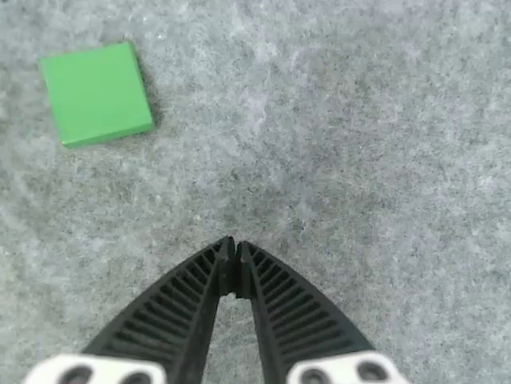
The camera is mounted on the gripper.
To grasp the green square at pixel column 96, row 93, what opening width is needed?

Approx. 3.6 cm.

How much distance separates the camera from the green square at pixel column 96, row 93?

Approx. 14.2 cm.

